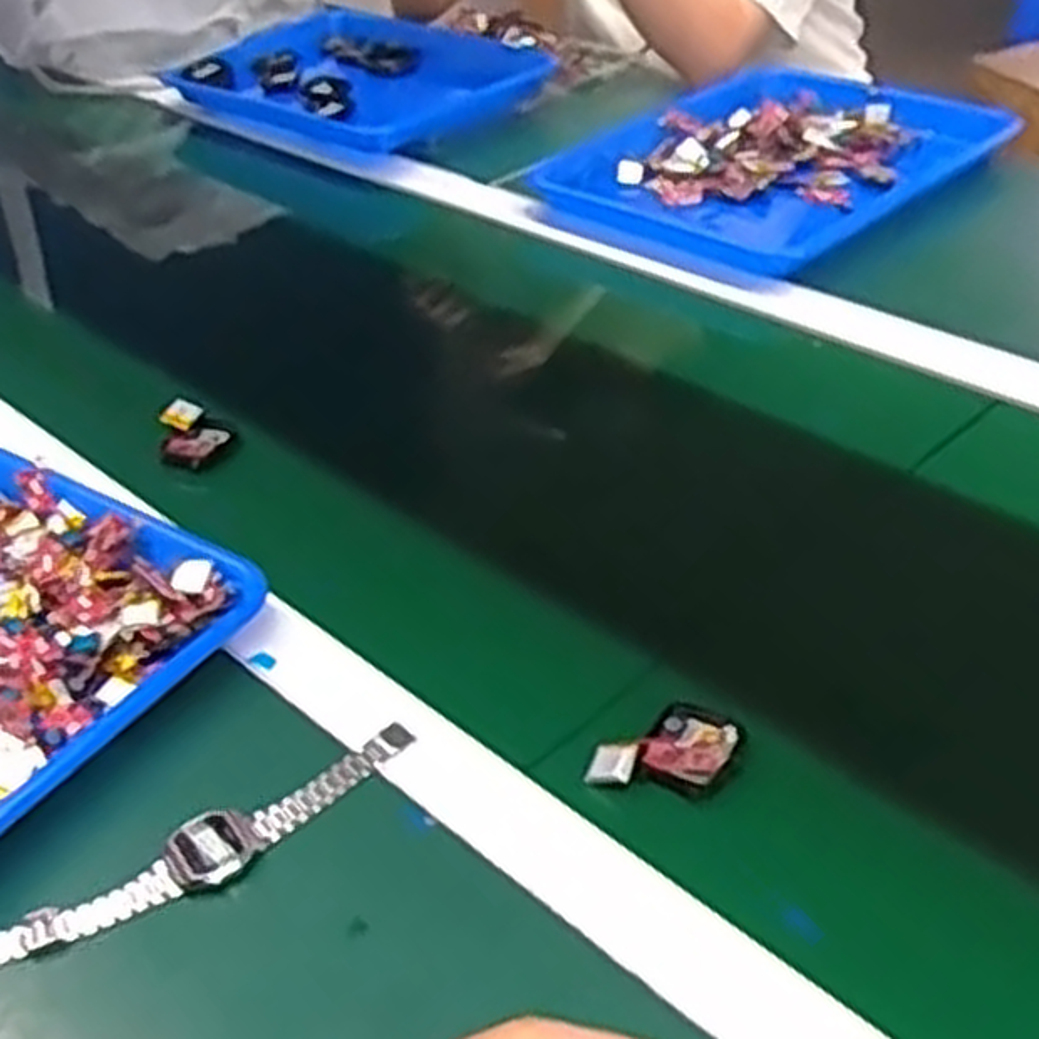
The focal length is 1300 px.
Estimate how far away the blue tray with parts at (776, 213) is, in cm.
102.8
